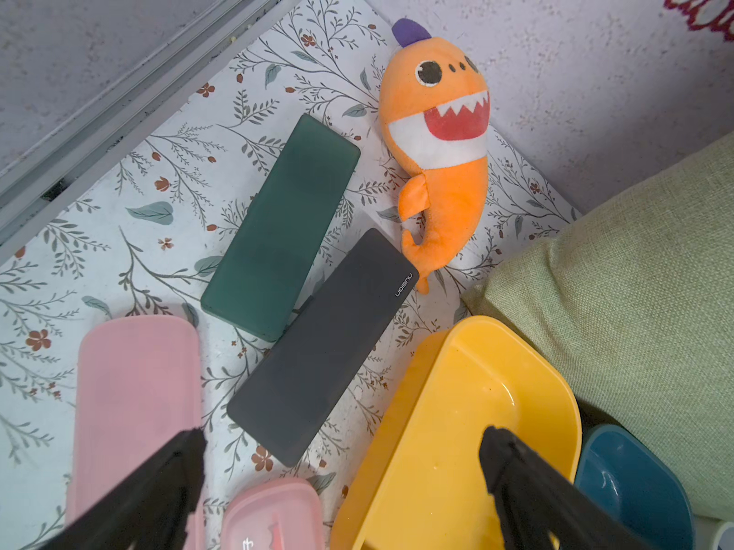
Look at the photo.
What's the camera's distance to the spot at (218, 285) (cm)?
The camera is 23.3cm from the spot at (218, 285).
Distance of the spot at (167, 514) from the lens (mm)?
It's 79mm away.
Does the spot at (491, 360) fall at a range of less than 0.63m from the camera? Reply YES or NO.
YES
